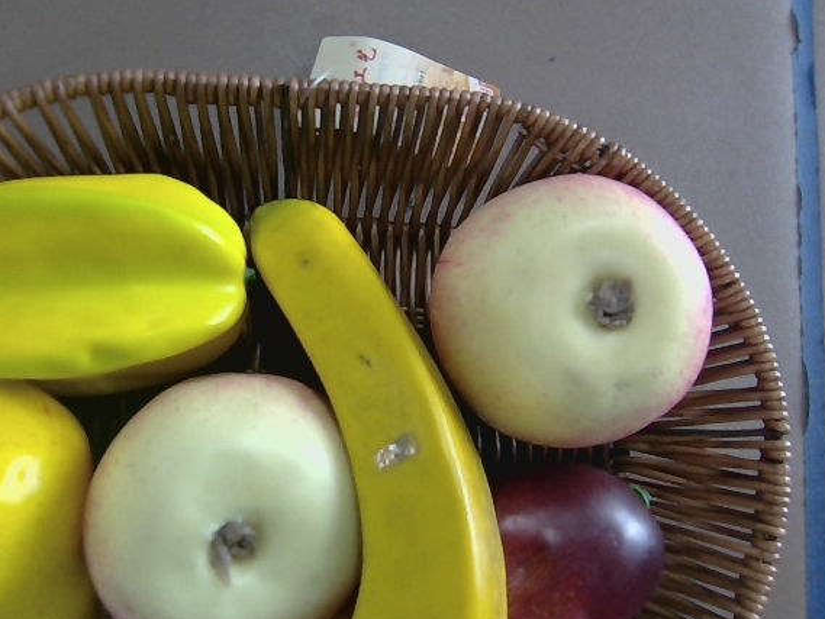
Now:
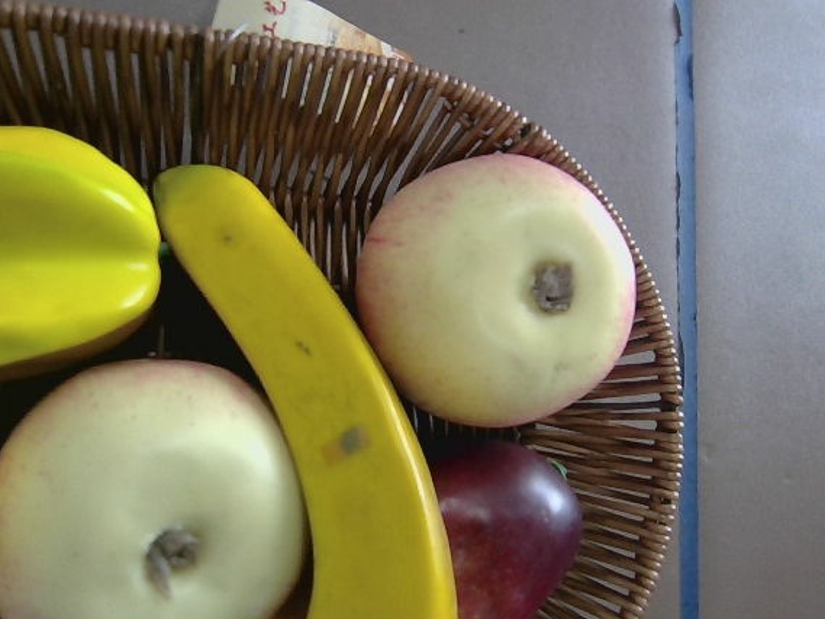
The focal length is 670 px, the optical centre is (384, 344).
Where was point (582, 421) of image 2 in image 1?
[677, 448]
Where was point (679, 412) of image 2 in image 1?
[786, 441]
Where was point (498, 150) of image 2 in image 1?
[577, 171]
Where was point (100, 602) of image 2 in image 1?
[171, 581]
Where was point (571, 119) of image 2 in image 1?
[671, 137]
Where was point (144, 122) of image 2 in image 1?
[243, 165]
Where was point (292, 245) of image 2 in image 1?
[362, 266]
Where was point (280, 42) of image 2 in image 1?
[357, 85]
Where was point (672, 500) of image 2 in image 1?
[777, 537]
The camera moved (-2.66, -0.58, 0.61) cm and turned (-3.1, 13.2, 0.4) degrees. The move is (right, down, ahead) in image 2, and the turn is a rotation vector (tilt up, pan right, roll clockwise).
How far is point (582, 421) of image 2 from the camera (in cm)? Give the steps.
In image 1: (677, 448)
Lens distortion: small
Without the rotation = (677, 448) rotated by (3.1, -13.2, -0.4) degrees = (506, 404)
Parallax in x = 506 - 582 = -76 px
Pixels from centre = 506 - 384 = 122 px
Depth = (focal length * move right - pixels from centre * move ahead) / parallax = (670 * (-2.66) - 122 * 0.61) / (-76) = (-1782.2 - 74.42) / (-76) = -1856.62 / (-76) = 24.4 cm
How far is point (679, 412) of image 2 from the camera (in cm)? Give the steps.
In image 1: (786, 441)
Lens distortion: small
Without the rotation = (786, 441) rotated by (3.1, -13.2, -0.4) degrees = (597, 394)
Parallax in x = 597 - 679 = -82 px
Pixels from centre = 597 - 384 = 213 px
Depth = (focal length * move right - pixels from centre * move ahead) / parallax = (670 * (-2.66) - 213 * 0.61) / (-82) = (-1782.2 - 129.93) / (-82) = -1912.13 / (-82) = 23.3 cm
